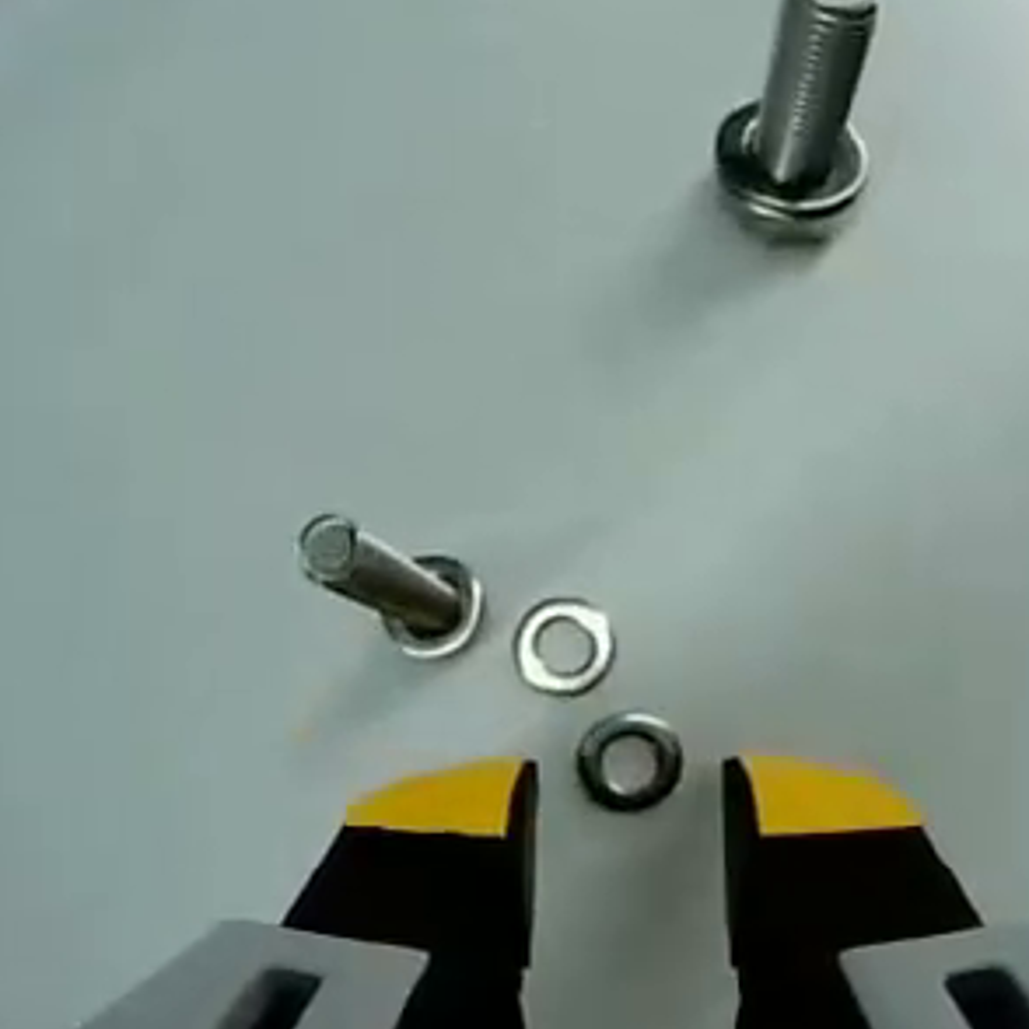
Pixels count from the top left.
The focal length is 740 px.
Question: If this photo is mirrored horizontally, which side of the big stud at [803, 99] will the dark washer at [631, 761] be on, left or right?
Answer: Right.

Question: If the small stud at [383, 579] were exchanged with the dark washer at [631, 761], would the small stud at [383, 579] have to travel rightward in the camera's view?
Answer: Yes.

Question: Treating the image as a 2D array with row 0 at the bottom, is the small stud at [383, 579] in a lower-numbered row than the big stud at [803, 99]?
Answer: Yes.

Question: Which side of the big stud at [803, 99] is the inner side, facing the silver washer at [565, 645], in the image, left or right?
Answer: Left.

Question: Of the small stud at [383, 579] or the silver washer at [565, 645], which one would someone be wrong to call the one on the left in this photo?
Answer: The silver washer.

